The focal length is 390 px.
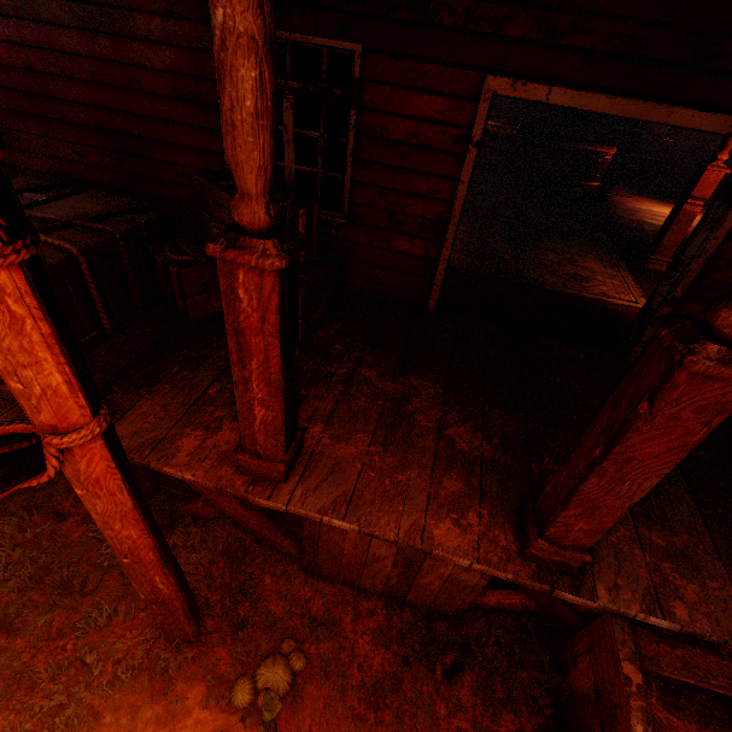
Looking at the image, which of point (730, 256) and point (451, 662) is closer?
point (451, 662)

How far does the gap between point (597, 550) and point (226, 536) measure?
2.88 m

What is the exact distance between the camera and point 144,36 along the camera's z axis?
3.78 m

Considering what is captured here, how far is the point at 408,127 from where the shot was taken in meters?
3.66

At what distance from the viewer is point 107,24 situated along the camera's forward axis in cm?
380

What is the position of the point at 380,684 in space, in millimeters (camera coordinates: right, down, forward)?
(101, 2217, 2649)

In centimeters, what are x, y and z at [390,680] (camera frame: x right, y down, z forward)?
(17, 221, 267)

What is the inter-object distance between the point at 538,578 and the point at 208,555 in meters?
2.49

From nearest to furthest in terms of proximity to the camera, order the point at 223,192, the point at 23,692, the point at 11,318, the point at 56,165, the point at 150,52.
the point at 11,318 < the point at 23,692 < the point at 223,192 < the point at 150,52 < the point at 56,165

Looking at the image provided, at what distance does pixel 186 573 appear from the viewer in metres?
3.05

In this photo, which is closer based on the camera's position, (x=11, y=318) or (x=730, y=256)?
(x=11, y=318)

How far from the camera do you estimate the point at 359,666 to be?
2.73 metres

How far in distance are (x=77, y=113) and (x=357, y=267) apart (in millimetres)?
3529

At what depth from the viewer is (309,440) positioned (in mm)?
2969

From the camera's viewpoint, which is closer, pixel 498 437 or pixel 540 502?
pixel 540 502

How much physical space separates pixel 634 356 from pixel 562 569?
2920 millimetres

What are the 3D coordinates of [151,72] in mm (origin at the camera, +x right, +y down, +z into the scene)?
(-2160, -2946, 3964)

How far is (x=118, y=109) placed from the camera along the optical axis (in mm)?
4246

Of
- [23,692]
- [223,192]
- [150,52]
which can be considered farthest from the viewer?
[150,52]

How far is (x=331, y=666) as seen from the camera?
2.71 meters

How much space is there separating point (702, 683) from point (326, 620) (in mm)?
2365

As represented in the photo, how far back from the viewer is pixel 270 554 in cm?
319

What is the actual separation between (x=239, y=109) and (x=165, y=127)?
372 cm
